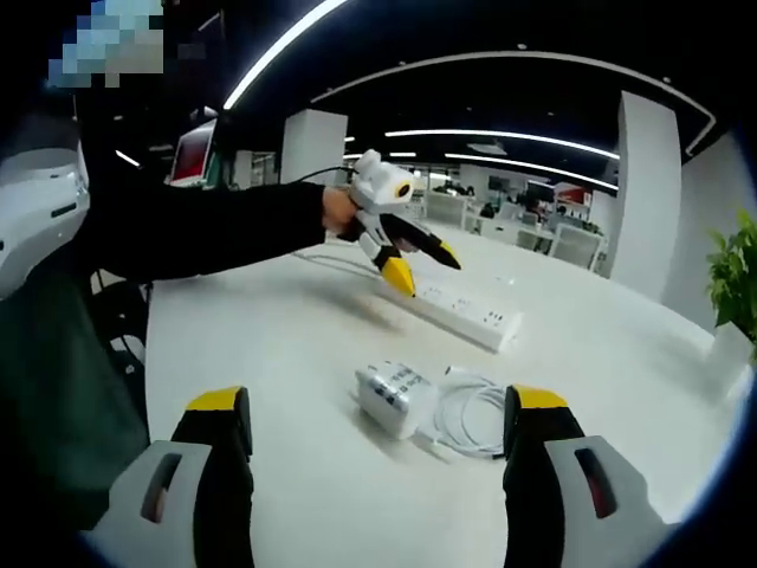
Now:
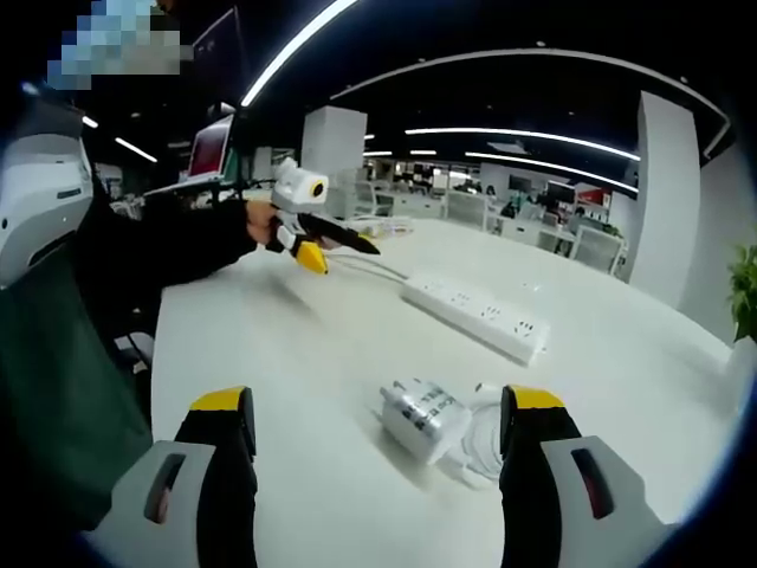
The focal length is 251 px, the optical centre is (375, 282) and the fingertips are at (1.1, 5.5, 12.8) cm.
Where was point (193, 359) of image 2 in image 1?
[184, 358]
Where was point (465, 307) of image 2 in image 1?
[436, 299]
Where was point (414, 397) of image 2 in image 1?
[385, 376]
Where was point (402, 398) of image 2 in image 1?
[375, 378]
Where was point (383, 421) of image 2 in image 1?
[360, 402]
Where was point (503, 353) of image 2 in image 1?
[471, 340]
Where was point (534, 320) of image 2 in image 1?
[505, 311]
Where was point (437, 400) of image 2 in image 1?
[405, 379]
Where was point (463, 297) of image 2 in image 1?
[434, 291]
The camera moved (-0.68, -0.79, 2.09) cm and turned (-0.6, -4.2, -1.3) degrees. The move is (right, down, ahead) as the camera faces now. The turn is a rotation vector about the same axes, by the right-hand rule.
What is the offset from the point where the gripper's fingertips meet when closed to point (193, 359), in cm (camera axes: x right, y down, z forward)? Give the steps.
Match in image 1: (184, 358)
Lens distortion: too large to triangulate
Estimated depth ≈ 17.3 cm
Right of the camera ≈ -16.4 cm
Down from the camera ≈ 6.9 cm
Offset = (right, down, depth) − fingertips = (-16.4, 6.9, 17.3) − (1.1, 5.5, 12.8) = (-17.5, 1.4, 4.5) cm
Between the fingers? no
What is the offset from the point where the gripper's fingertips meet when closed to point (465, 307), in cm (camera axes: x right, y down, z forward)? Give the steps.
Match in image 1: (436, 299)
Lens distortion: too large to triangulate
Estimated depth ≈ 28.3 cm
Right of the camera ≈ 10.6 cm
Down from the camera ≈ 2.9 cm
Offset = (right, down, depth) − fingertips = (10.6, 2.9, 28.3) − (1.1, 5.5, 12.8) = (9.5, -2.6, 15.5) cm
Between the fingers? no
